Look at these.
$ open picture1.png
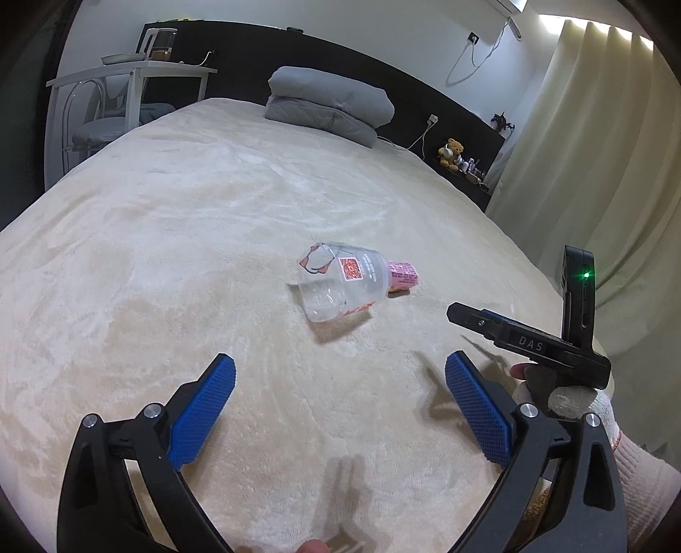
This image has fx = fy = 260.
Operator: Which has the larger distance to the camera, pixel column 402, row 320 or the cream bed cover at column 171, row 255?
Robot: pixel column 402, row 320
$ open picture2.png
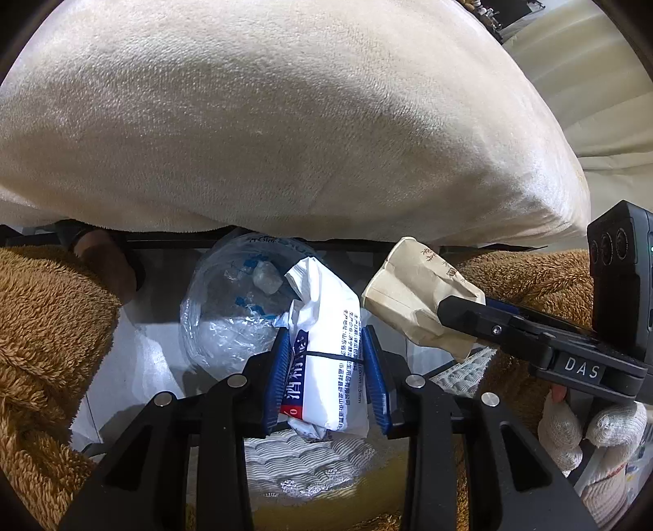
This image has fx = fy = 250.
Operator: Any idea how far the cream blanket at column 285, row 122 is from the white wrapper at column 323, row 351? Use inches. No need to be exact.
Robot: 4 inches
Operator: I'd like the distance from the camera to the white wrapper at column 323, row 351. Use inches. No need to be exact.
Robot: 4 inches
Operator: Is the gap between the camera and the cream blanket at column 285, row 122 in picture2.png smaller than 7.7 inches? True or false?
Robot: true
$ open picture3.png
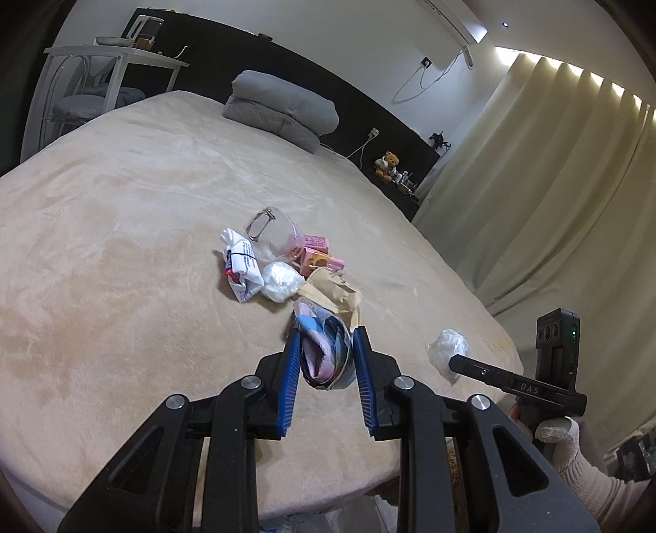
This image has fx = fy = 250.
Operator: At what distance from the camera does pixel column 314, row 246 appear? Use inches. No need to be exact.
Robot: 15 inches
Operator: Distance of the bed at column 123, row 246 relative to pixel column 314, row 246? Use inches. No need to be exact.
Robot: 11 inches
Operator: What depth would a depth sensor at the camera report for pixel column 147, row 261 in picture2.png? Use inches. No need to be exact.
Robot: 16 inches
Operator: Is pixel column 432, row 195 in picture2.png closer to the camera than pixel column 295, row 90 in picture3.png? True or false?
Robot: true
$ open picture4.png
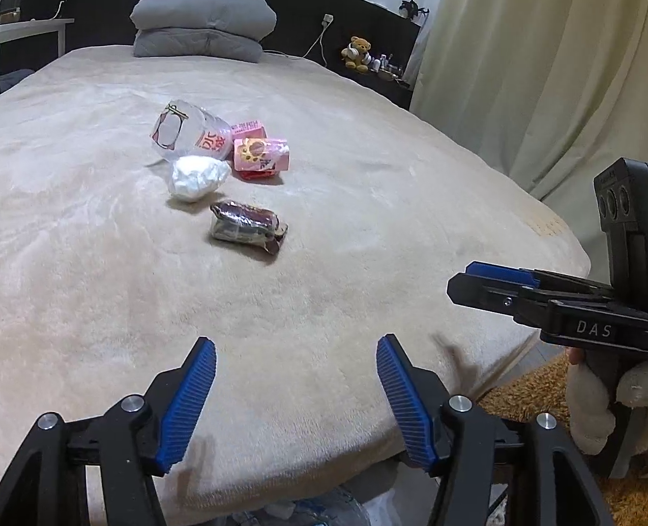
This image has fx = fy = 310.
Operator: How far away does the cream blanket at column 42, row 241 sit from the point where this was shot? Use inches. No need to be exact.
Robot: 6 inches
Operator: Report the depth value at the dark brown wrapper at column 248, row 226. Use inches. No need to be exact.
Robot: 9 inches
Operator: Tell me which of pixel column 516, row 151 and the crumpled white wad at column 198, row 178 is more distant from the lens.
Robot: pixel column 516, row 151
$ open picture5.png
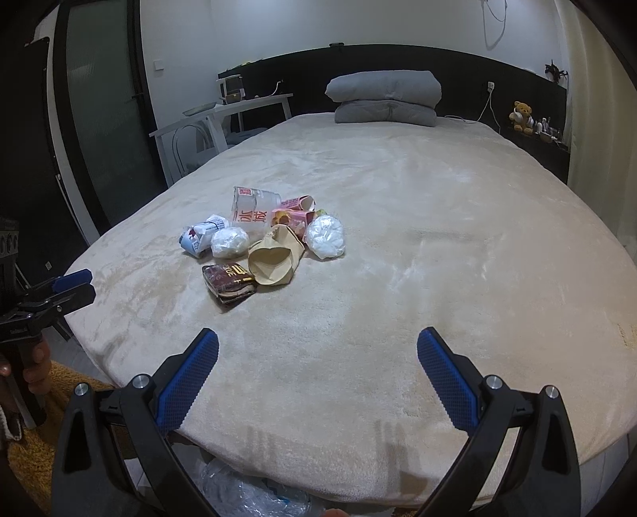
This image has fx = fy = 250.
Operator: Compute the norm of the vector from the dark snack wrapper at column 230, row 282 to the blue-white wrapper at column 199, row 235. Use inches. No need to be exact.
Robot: 5 inches
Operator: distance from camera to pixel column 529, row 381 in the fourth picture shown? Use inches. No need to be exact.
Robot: 14 inches
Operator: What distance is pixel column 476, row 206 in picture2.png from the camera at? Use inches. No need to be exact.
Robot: 8 inches
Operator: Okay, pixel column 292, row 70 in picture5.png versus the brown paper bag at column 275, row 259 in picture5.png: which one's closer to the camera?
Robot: the brown paper bag at column 275, row 259 in picture5.png
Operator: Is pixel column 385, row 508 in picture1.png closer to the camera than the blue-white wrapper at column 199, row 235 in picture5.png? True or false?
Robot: true
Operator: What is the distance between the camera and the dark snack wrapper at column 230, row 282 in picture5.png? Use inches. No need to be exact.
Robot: 10 inches
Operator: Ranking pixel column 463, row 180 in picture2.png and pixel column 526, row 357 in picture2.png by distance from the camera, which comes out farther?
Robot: pixel column 463, row 180 in picture2.png
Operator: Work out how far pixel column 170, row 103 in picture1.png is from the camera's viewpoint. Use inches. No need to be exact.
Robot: 46 inches
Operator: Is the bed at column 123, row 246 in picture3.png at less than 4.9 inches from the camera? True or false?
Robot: false
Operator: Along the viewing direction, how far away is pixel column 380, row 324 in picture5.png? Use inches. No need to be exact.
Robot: 9 inches
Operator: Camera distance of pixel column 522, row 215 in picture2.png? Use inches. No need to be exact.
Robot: 9 inches
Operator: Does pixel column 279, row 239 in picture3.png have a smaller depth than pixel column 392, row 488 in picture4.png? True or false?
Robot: true
